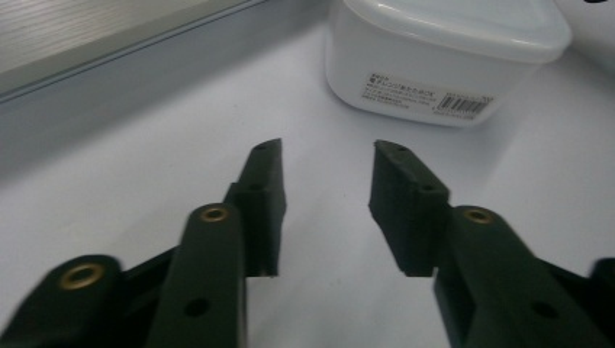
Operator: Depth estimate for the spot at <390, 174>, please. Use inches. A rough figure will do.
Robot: Approximately 4 in.
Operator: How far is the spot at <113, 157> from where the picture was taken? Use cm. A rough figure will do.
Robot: Approximately 15 cm.
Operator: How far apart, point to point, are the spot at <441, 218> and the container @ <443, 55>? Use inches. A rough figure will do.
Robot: Approximately 4 in.
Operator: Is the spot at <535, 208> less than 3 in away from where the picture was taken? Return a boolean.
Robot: False
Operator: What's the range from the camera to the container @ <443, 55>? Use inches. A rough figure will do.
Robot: Approximately 6 in.
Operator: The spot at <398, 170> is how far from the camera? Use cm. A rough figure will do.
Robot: Approximately 9 cm.
